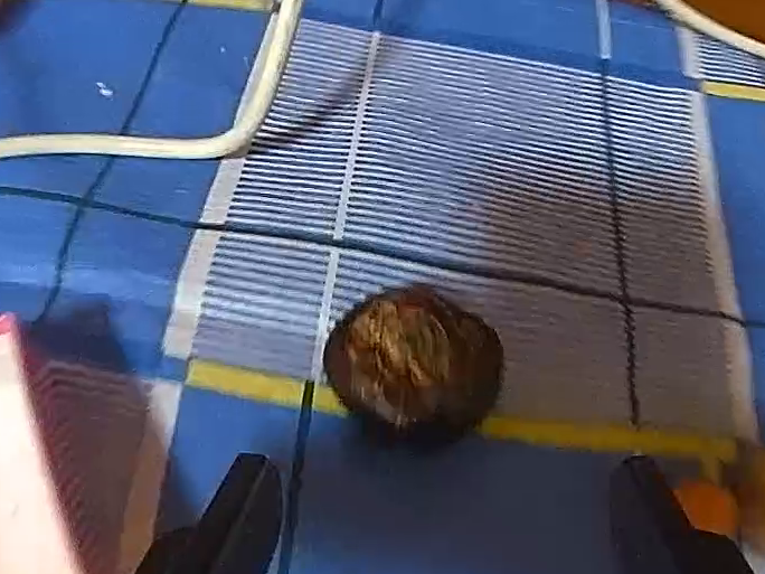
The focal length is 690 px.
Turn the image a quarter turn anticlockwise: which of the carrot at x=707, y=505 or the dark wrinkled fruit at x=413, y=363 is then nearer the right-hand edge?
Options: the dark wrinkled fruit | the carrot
the carrot
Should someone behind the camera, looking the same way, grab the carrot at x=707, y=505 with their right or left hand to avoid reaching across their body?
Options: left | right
right
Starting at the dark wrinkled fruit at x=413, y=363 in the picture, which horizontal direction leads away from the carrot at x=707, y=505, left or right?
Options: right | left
left
